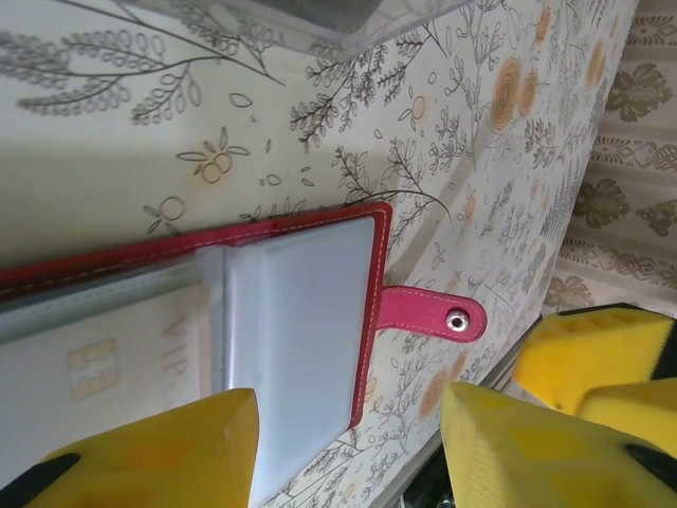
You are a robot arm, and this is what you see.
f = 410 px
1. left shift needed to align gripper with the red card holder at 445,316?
no
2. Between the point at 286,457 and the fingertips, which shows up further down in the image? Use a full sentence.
The point at 286,457 is further down in the image.
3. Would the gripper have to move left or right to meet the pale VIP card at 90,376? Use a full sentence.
To center on the pale VIP card at 90,376, the arm must translate left.
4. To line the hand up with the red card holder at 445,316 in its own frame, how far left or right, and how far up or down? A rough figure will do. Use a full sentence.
To center the red card holder at 445,316 on the tool axis, the gripper moves 4 cm to the right and 3 cm down.
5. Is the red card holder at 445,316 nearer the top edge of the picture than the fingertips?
Yes.
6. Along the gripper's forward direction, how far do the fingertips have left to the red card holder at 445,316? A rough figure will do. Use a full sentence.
To be level with the red card holder at 445,316, the gripper must still advance 8 cm.
